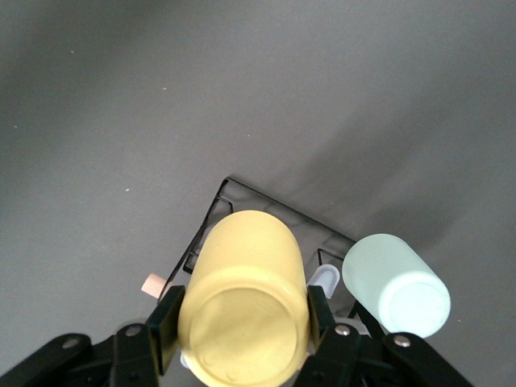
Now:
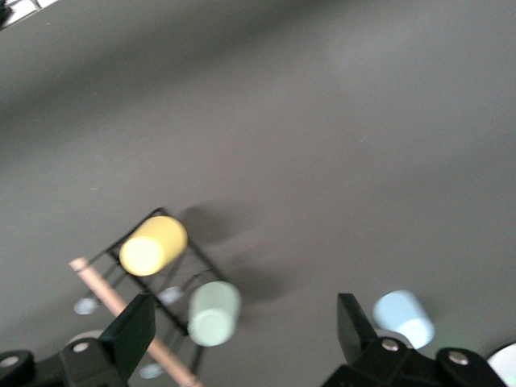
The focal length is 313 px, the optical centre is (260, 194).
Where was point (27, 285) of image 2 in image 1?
hidden
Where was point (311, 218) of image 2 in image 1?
[450, 99]
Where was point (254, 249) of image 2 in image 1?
[383, 180]
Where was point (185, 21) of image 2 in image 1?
out of view
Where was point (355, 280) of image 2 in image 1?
out of view
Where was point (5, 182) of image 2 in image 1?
[12, 231]
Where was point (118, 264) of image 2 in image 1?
hidden
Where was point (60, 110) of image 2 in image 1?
[39, 97]
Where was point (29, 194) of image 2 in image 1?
[49, 234]
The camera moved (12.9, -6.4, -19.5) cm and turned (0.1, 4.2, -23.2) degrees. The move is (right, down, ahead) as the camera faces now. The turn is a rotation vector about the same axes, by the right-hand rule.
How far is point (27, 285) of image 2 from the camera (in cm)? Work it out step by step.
In image 1: hidden, so can't triangulate
Depth: about 60.1 cm
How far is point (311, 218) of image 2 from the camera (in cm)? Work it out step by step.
In image 1: (450, 99)
Lens distortion: small
Corrected for the turn = (450, 99) rotated by (-0.1, -4.2, 23.2) degrees = (441, 178)
Disparity in x = 441 - 311 = 130 px
Pixels from centre = 441 - 260 = 181 px
Depth = (focal length * move right - pixels from centre * move ahead) / disparity = (313 * 12.9 - 181 * (-19.5)) / 130 = (4037.7 - (-3529.5)) / 130 = 7567.2 / 130 = 58.2 cm
